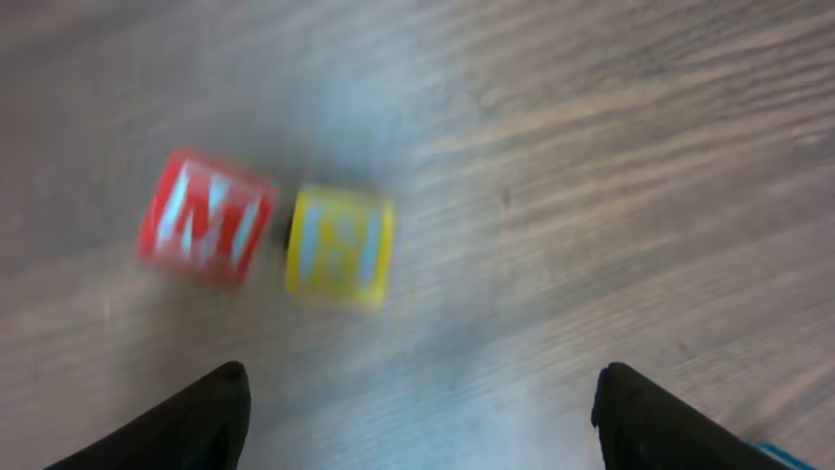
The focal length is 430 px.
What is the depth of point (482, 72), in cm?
16.3
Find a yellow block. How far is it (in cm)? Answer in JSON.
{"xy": [341, 244], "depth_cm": 12.7}
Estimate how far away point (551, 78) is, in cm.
16.9
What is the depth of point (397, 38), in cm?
15.5
